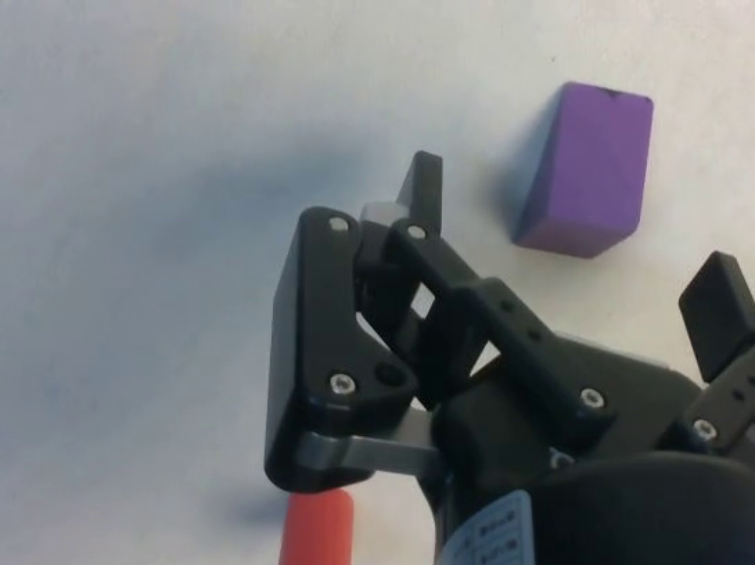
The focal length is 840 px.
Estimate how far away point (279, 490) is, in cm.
36.6
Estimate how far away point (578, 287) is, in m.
0.30
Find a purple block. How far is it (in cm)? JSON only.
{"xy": [586, 194], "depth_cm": 25.4}
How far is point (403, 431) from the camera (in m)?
0.15
